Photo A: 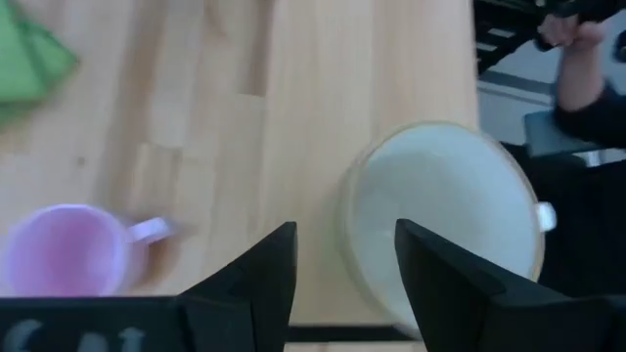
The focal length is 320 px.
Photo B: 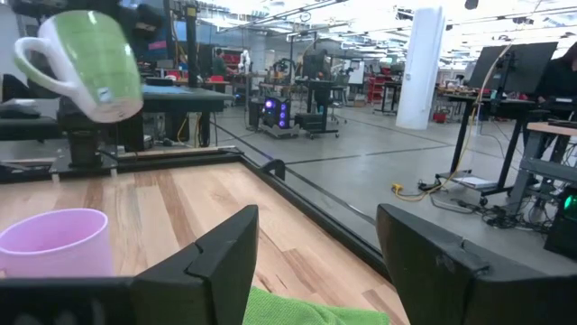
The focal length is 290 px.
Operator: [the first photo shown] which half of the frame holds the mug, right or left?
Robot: left
